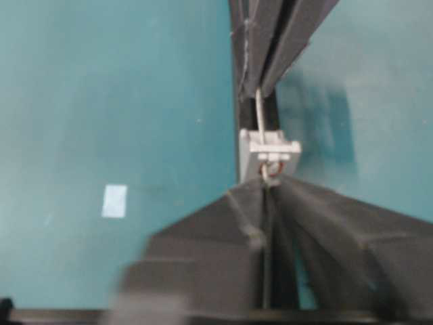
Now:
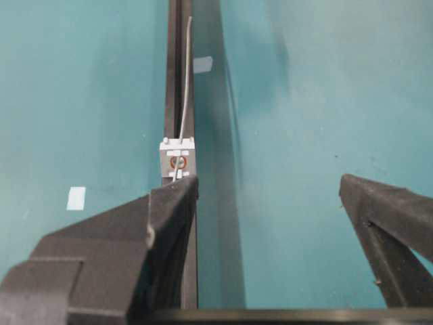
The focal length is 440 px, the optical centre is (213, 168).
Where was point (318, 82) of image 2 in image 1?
[415, 63]
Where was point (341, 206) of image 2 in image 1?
out of view
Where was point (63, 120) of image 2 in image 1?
[96, 93]
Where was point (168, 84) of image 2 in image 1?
[239, 55]
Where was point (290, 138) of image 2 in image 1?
[386, 133]
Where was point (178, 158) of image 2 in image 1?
[273, 163]
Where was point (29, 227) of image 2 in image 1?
[54, 237]
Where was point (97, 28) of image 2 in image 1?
out of view
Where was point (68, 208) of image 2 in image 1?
[104, 212]
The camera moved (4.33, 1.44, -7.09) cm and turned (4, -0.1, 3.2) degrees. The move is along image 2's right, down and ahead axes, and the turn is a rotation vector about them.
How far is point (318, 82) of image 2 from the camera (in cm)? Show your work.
Match in image 1: (415, 63)
Lens distortion: small
Without the rotation = (415, 63) rotated by (-4, 0.1, -3.2) degrees = (408, 84)
Parallax in x = 408 - 318 = 90 px
Pixels from centre = 408 - 213 = 195 px
Depth = (focal length · move right - pixels from centre · move ahead) / parallax = (440 · 4.33 - 195 · (-7.09)) / 90 = (1905.2 - (-1382.55)) / 90 = 3287.75 / 90 = 36.5 cm
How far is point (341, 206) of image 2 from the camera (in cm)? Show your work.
Match in image 1: out of view, so can't triangulate
Depth by eye ≈ 29.3 cm
